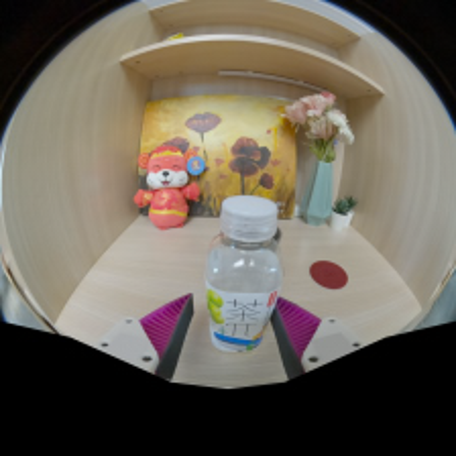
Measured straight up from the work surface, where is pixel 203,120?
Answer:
It's 11.9in up.
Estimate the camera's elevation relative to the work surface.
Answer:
It's 8.7in up.
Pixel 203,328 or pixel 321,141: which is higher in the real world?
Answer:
It's pixel 321,141.
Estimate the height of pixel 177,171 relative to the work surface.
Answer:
Its height is 6.1in.
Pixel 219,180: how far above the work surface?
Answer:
Its height is 4.5in.
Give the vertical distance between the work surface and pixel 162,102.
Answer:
Its height is 15.1in.
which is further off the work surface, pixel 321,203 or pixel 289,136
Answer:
Pixel 289,136 is higher.
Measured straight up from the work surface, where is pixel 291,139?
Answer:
It's 10.1in up.
